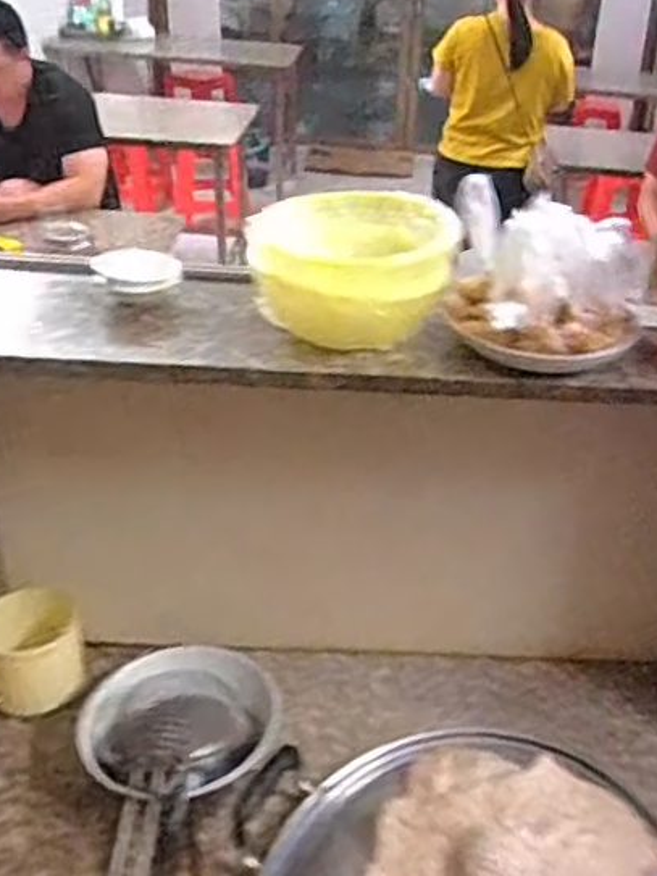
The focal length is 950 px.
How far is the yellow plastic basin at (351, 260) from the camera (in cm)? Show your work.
Endpoints: (245, 249), (460, 249)
True span: about 19.0 cm
Span in pixels = 460 - 245 = 215 px
Depth = focal length * true span / span in pixels = 950 * 19.0 / 215 = 84.0 cm
